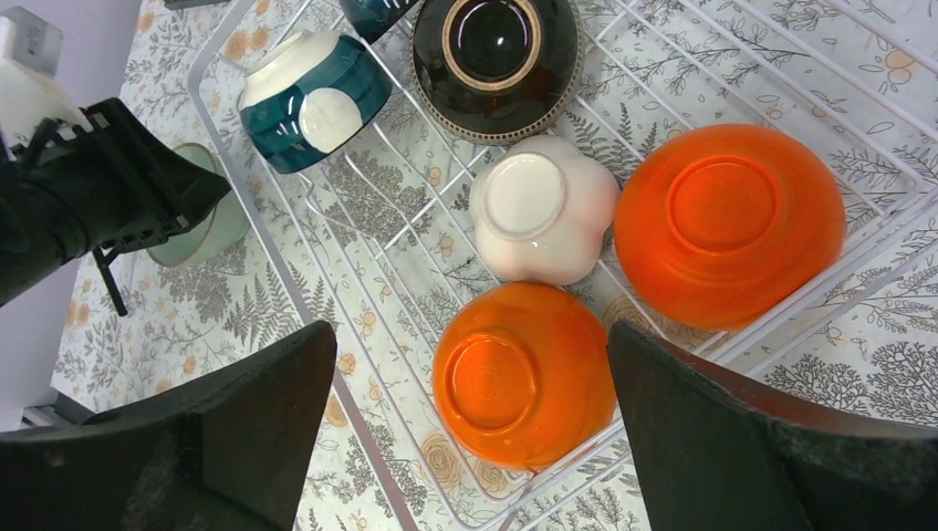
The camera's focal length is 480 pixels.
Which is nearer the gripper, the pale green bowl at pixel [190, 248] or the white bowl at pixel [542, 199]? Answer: the white bowl
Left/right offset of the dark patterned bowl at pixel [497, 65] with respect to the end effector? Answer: right by 1.3 cm
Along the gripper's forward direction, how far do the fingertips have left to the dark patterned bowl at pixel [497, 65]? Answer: 16.9 cm
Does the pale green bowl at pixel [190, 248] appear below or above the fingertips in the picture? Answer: above
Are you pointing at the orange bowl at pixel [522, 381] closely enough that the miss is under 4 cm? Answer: no
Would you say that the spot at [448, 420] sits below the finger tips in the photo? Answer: yes
